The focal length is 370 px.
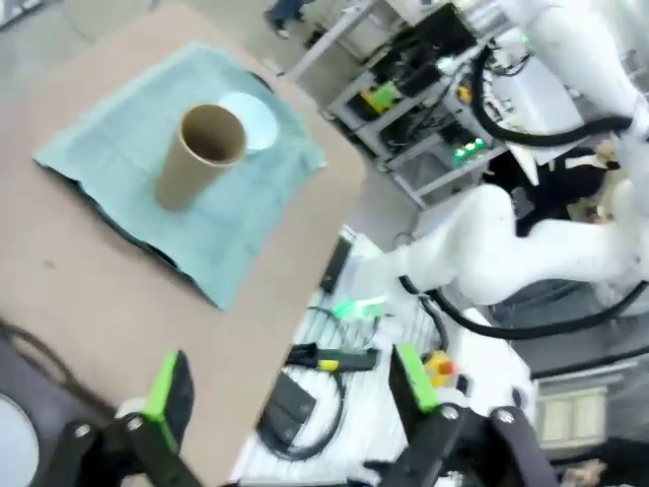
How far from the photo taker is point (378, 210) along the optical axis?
228.9cm

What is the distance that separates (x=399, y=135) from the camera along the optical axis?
2.266 metres

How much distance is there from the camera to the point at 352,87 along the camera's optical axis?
6.877 ft

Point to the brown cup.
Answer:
(198,152)

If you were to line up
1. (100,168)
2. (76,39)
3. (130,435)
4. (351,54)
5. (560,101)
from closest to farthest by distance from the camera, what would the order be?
(130,435)
(100,168)
(76,39)
(560,101)
(351,54)

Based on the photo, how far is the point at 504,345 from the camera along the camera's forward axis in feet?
3.804

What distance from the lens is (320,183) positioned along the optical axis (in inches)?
28.50

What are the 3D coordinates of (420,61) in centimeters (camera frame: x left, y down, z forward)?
(-13.3, -24.5, 42.0)

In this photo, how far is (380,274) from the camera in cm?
80.0

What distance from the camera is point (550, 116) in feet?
5.888

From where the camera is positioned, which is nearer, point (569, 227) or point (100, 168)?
point (100, 168)

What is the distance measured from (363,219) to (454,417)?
2.106 meters

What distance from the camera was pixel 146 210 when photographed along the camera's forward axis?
18.88 inches

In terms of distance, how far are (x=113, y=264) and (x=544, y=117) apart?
229.1 centimetres

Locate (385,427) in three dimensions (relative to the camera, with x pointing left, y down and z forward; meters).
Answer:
(-0.167, 0.430, 0.819)

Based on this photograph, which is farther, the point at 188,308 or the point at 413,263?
the point at 413,263

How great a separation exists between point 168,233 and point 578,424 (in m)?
2.859

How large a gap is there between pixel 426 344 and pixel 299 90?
1.797 meters
